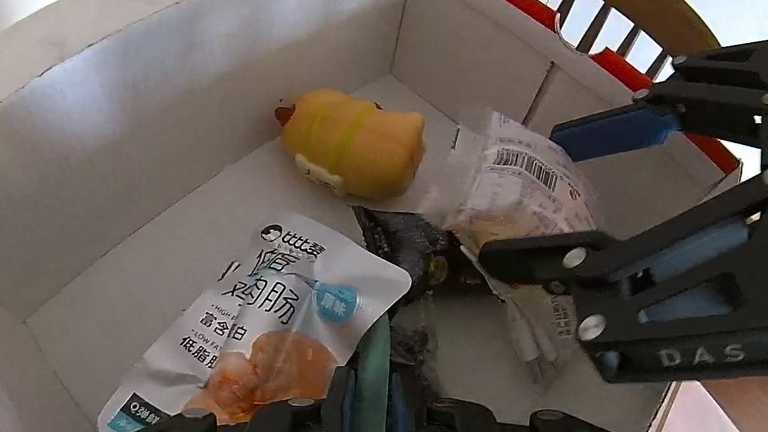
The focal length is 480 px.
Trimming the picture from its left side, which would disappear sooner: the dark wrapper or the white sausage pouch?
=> the white sausage pouch
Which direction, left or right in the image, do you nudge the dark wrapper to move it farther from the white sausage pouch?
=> right
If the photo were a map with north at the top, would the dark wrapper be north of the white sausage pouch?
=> yes
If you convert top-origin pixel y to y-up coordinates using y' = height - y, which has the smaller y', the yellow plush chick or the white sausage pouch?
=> the white sausage pouch
